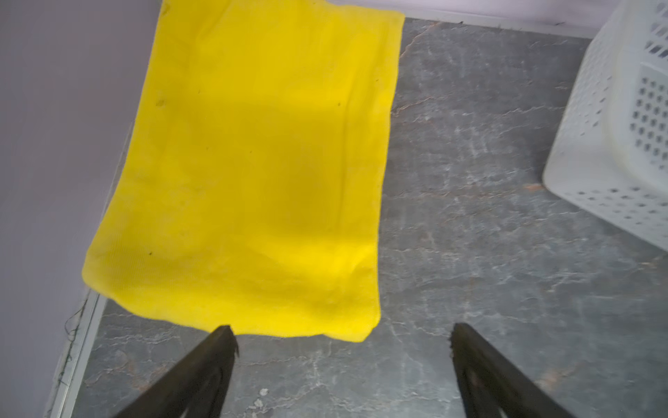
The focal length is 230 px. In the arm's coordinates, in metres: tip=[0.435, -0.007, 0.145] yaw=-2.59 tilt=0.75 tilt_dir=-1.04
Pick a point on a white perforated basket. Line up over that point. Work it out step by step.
White perforated basket: at (606, 170)
Where the gripper would land: (334, 309)
Gap right in the image ≈ 0.194 m
Gap up in the image ≈ 0.091 m
Image right, in the arm's axes = (cos(yaw), sin(yaw)) = (cos(-2.59), sin(-2.59)) = (-0.852, -0.524)
Image up, in the arm's axes = (-sin(yaw), cos(yaw)) = (0.524, -0.852)
Move = gap right × image right + gap up × image up = 0.194 × (-0.852, -0.524) + 0.091 × (0.524, -0.852) = (-0.118, -0.179) m
Target = tip + move = (0.435, -0.007) + (-0.118, -0.179) = (0.317, -0.186) m
Length of the move = √((-0.118)² + (-0.179)²) = 0.214 m
Lined up before moving (within 0.02 m)? 0.214 ≥ 0.02, so no
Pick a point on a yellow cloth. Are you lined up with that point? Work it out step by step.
Yellow cloth: at (237, 235)
Where the gripper would land: (334, 309)
Gap right in the image ≈ -0.084 m
Gap up in the image ≈ 0.055 m
Image right, in the arm's axes = (cos(yaw), sin(yaw)) = (cos(-2.59), sin(-2.59)) = (-0.852, -0.524)
Image up, in the arm's axes = (-sin(yaw), cos(yaw)) = (0.524, -0.852)
Move = gap right × image right + gap up × image up = -0.084 × (-0.852, -0.524) + 0.055 × (0.524, -0.852) = (0.100, -0.003) m
Target = tip + move = (0.435, -0.007) + (0.100, -0.003) = (0.535, -0.010) m
Length of the move = √(0.100² + (-0.003)²) = 0.100 m
Lined up (within 0.02 m)? 0.100 ≥ 0.02, so no
